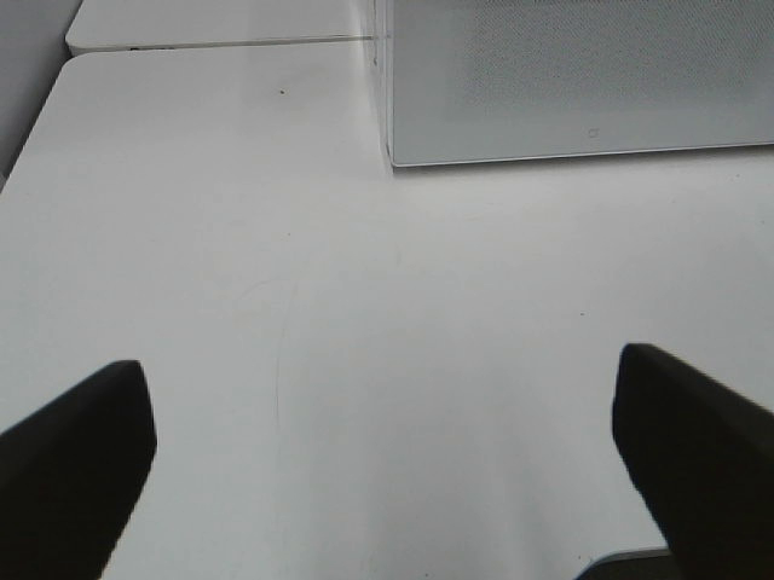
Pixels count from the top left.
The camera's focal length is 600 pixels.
Operator: How far does the microwave @ (569, 85) sit to either side of the jaws?
Robot: From here, 0.156 meters right.
Operator: Teleop check: in the wrist view, should I jog up or down to line up with the microwave @ (569, 85), and how far?
Robot: You need 0.035 meters up.
Operator: How much reach is still needed along the approach axis to get level with the microwave @ (569, 85)?
Robot: That'd be 0.405 meters.
